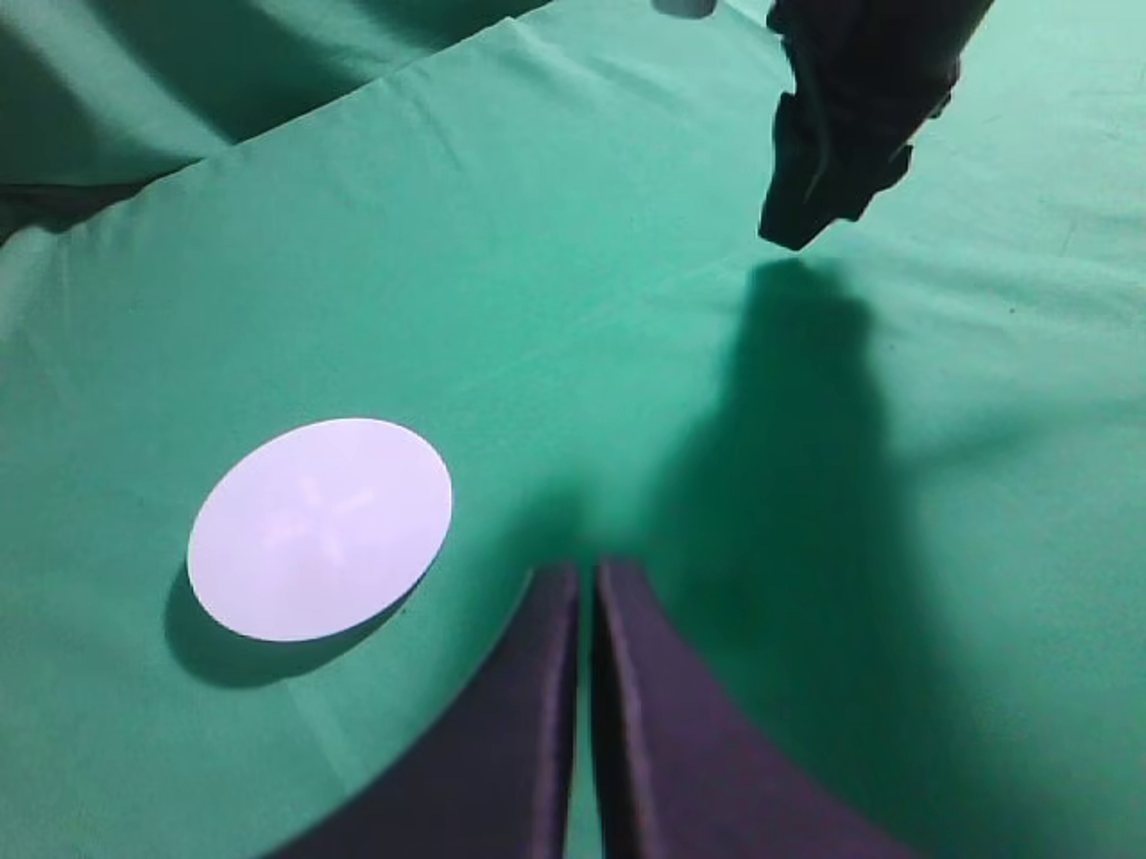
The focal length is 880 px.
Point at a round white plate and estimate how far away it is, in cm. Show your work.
Location: (319, 527)
Endpoints: (194, 592), (445, 467)
Apparent span = √((445 − 194)² + (592 − 467)²) = 280 px
Real span ≈ 11.8 cm
Distance = focal length × real span / apparent span = 880 × 11.8 / 280 = 37.1 cm
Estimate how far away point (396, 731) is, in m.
0.33
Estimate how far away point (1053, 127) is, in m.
0.45
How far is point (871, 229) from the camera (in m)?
0.44
